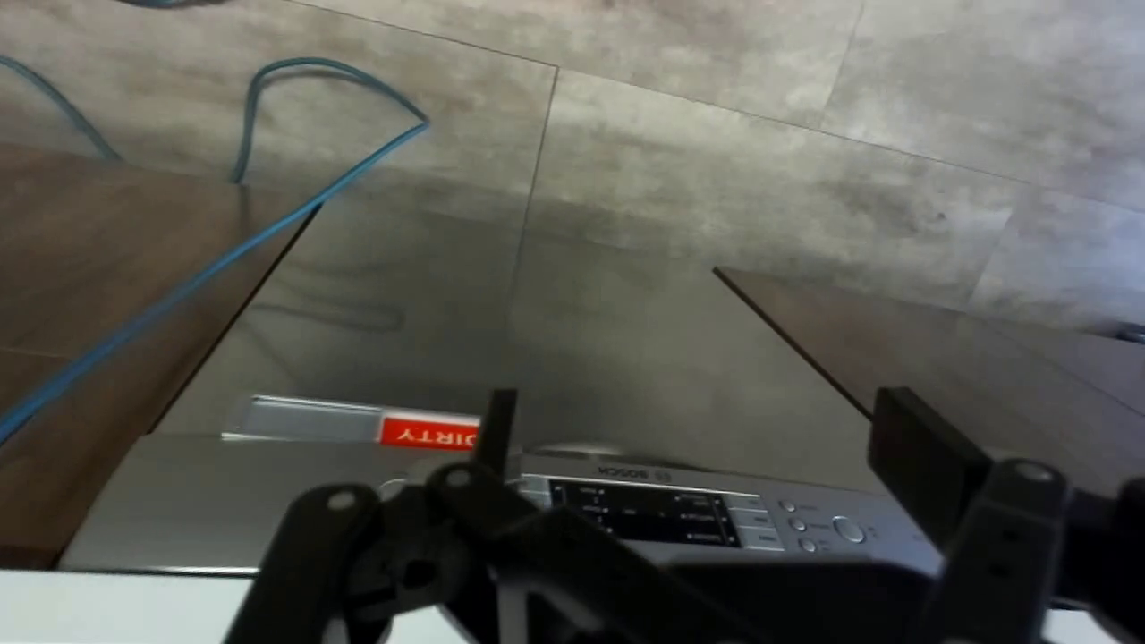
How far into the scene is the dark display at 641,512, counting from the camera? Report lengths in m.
Close to 0.416 metres.

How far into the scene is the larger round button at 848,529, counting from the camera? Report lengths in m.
Close to 0.450 metres.

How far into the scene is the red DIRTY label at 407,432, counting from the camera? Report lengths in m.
Close to 0.446 metres.

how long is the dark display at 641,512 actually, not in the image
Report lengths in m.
close to 0.106 metres

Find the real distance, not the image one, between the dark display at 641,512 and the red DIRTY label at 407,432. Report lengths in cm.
I get 16.6 centimetres.

